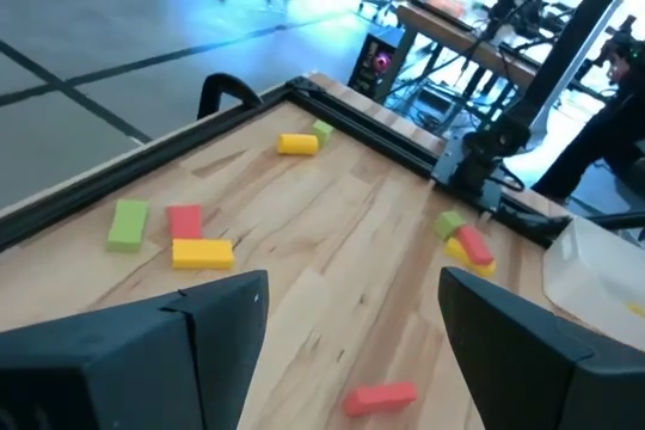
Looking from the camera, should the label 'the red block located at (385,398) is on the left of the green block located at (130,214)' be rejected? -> yes
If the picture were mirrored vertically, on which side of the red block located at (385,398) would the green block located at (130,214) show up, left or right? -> left
